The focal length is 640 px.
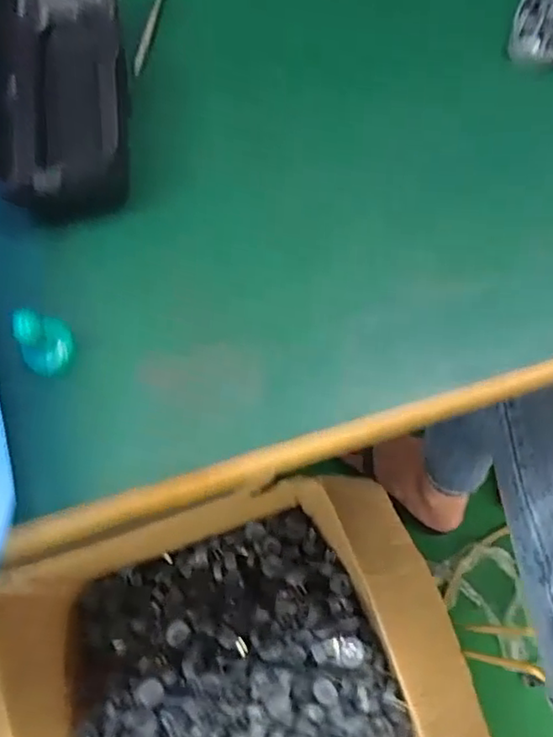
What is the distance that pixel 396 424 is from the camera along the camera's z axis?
0.224 metres

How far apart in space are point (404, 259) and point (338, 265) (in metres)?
0.052

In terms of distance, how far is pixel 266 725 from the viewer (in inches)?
25.09

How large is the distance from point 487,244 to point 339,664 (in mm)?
473

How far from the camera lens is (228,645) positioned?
72.2 centimetres

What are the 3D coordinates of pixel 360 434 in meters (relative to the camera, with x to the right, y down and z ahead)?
(0.030, 0.025, 0.225)

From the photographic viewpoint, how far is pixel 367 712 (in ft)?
2.142

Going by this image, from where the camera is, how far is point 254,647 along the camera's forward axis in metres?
0.720

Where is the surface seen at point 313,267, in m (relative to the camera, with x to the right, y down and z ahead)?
(0.029, -0.070, 0.483)

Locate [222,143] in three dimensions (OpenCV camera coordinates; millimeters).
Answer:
(-30, -128, 403)

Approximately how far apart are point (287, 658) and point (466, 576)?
32.1cm

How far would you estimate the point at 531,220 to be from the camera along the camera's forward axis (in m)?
0.494

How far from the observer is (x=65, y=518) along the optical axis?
0.224 meters

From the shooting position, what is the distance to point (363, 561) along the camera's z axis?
26.40 inches

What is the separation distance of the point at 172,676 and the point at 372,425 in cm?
63.6

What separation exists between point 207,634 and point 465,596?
14.95 inches

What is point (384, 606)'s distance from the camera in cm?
66.7
